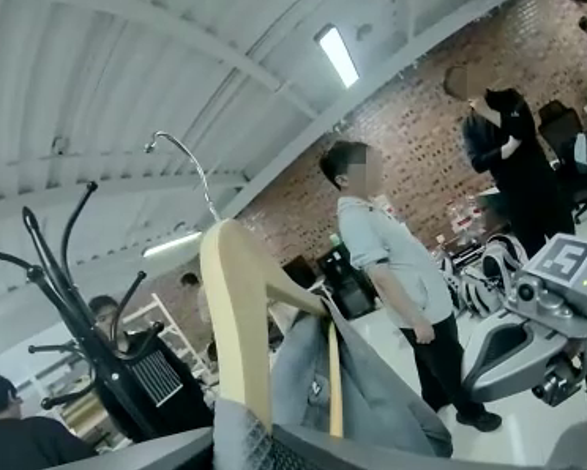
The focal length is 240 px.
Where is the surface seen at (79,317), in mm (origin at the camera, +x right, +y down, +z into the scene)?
(-354, 123, 276)

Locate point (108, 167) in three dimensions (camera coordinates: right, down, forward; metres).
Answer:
(-1.510, -0.665, 1.661)

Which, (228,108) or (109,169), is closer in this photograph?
(109,169)

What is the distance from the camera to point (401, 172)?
10.017 ft

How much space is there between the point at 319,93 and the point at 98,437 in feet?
15.461

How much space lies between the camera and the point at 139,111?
1507 mm

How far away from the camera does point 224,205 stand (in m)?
3.988

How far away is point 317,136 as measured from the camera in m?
3.308

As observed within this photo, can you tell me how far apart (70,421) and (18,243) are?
6.138 ft

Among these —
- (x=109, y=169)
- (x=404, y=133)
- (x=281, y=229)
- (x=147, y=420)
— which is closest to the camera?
(x=147, y=420)

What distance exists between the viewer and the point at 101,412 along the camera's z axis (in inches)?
57.82

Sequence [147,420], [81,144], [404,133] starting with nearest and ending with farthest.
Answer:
[147,420], [81,144], [404,133]

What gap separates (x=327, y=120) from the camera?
10.566ft

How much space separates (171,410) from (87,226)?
217.4 centimetres

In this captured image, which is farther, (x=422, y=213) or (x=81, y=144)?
(x=422, y=213)

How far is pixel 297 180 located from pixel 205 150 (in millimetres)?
1393

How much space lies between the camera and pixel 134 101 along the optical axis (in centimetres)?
141.2

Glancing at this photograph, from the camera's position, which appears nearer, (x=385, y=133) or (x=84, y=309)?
(x=84, y=309)

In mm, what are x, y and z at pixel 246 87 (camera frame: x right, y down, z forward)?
(-373, -1423, 2176)

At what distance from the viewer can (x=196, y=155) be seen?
253.9 centimetres

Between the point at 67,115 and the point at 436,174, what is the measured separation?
140.48 inches

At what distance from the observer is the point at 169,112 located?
5.774ft

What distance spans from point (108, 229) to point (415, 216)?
3752 mm
